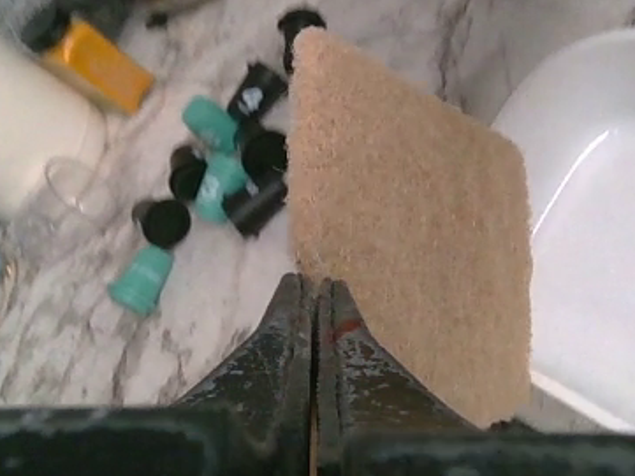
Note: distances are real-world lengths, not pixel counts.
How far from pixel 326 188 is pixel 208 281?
1.088 feet

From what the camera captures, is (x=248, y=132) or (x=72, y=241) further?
(x=72, y=241)

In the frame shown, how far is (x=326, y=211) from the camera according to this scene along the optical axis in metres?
0.148

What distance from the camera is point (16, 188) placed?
55.7 cm

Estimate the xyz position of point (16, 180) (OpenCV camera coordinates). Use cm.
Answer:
(-24.1, -4.7, 55.2)

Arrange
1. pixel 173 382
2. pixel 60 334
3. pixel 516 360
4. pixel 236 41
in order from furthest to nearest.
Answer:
1. pixel 236 41
2. pixel 60 334
3. pixel 173 382
4. pixel 516 360

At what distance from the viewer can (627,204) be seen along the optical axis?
33.5 centimetres

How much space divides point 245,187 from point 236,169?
0.069ft

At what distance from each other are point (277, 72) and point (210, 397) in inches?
18.24

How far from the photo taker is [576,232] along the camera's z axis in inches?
13.52

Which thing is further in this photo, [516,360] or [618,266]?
[618,266]

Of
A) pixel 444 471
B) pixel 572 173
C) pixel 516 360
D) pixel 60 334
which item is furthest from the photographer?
pixel 60 334

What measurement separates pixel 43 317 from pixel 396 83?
0.456 m

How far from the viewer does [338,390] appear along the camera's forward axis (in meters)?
0.087

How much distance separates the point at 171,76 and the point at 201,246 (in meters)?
0.190

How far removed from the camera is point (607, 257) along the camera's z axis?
0.330 meters

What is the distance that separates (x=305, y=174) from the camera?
0.144 m

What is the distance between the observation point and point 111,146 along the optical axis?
1.975ft

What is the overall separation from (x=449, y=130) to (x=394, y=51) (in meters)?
0.282

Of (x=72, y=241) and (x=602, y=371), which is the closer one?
(x=602, y=371)

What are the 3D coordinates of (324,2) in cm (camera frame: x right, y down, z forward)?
(0.5, -18.4, 52.9)

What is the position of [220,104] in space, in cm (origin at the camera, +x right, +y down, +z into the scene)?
(-7.7, -10.6, 54.4)

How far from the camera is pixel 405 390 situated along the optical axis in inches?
3.39
